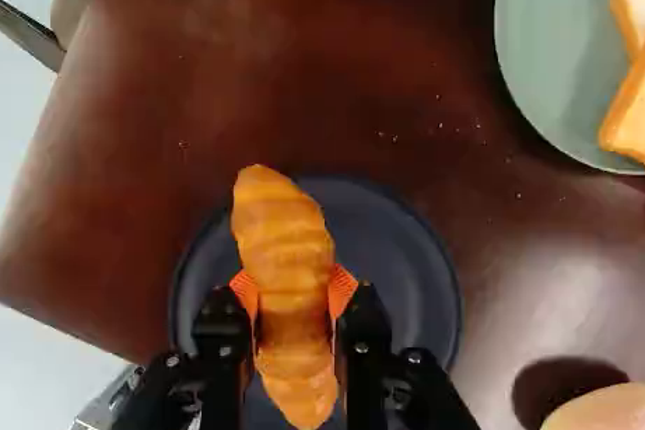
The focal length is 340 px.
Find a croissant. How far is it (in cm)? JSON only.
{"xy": [288, 250], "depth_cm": 15.1}
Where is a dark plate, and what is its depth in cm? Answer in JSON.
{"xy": [420, 278], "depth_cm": 29.4}
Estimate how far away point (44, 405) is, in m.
1.075
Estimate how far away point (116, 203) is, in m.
0.299
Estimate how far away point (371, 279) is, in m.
0.299
